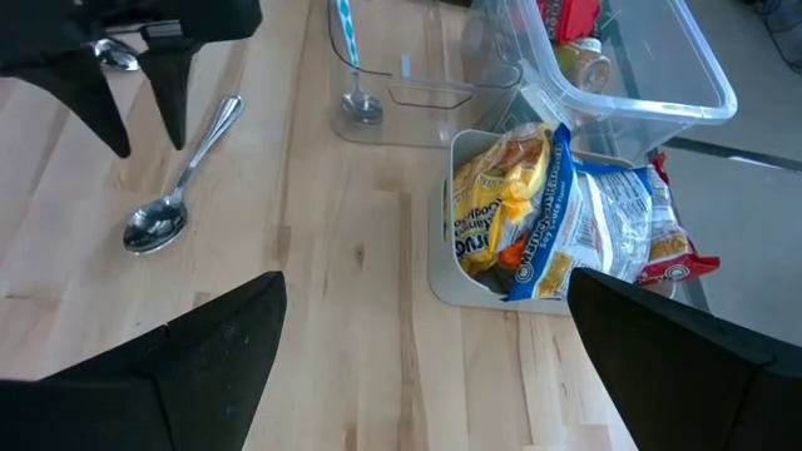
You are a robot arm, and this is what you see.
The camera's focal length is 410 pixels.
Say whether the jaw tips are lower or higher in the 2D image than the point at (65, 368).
Higher.
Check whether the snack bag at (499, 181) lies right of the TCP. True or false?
True.
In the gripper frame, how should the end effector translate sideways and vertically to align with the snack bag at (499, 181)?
6.5 cm right, 2.3 cm down.
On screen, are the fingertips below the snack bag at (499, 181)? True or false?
True.
